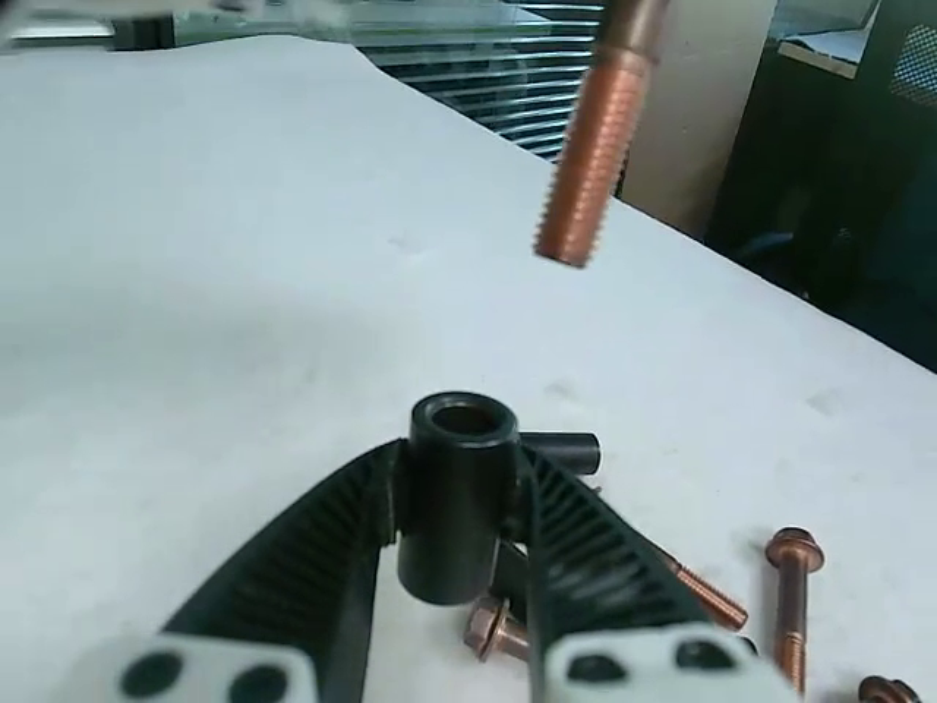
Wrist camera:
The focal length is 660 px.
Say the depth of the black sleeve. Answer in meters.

about 0.112 m

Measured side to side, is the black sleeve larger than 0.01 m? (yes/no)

yes

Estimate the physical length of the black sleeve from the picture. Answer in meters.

about 0.039 m

